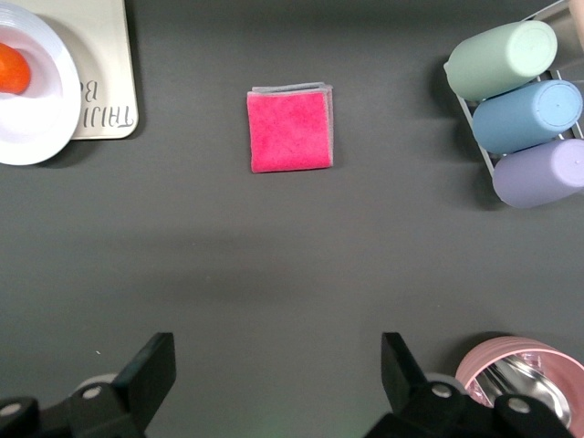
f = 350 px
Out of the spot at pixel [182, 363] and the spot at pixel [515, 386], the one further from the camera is the spot at pixel [182, 363].
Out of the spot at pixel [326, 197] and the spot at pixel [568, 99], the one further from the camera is the spot at pixel [326, 197].
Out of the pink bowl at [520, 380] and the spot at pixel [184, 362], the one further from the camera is the spot at pixel [184, 362].
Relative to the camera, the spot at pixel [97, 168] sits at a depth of 55.5cm.
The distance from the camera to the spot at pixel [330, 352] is 59.9cm.
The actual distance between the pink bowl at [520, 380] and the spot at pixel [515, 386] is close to 1.3cm.
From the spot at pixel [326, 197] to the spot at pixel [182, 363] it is 38.9cm.
